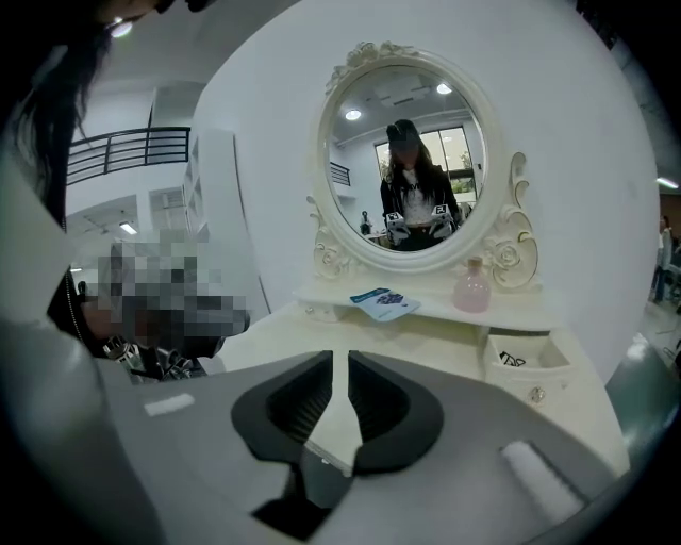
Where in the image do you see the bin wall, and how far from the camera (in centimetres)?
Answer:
I don't see any bin wall in this image.
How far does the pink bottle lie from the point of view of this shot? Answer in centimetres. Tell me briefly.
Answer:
26.4 cm or so.
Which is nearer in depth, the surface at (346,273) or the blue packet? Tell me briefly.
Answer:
The blue packet is the nearer one.
